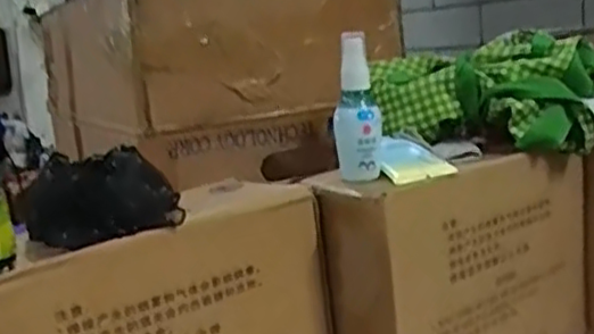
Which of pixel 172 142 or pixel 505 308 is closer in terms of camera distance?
pixel 505 308

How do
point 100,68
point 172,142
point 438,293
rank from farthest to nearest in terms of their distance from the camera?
point 100,68 → point 172,142 → point 438,293

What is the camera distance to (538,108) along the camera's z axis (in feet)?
2.291

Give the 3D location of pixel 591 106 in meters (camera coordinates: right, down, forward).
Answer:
(0.264, -0.055, 0.699)

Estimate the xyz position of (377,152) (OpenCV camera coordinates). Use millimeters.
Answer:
(67, -12, 654)

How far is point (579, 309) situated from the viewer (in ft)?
2.570

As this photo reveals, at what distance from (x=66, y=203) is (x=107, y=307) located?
3.14 inches

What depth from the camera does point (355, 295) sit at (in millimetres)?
641

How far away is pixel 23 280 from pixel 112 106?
0.614 metres

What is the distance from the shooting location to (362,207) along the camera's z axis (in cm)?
60.9

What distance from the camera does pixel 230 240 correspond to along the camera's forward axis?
1.903 feet

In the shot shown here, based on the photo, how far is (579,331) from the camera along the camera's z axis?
785mm

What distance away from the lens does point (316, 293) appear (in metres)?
0.639

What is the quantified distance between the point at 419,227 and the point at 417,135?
5.37 inches

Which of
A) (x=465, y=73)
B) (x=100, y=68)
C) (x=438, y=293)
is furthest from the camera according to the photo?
(x=100, y=68)

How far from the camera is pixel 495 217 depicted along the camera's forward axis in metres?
0.685

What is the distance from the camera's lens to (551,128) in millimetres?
699

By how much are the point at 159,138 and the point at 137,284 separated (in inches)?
11.14

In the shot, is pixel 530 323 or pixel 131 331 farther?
pixel 530 323

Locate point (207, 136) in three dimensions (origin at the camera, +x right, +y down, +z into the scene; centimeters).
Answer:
(-9.2, -3.1, 81.9)

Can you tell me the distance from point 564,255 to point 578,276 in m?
0.035

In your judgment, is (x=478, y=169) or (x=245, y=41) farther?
(x=245, y=41)

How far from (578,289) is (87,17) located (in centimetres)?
66.2
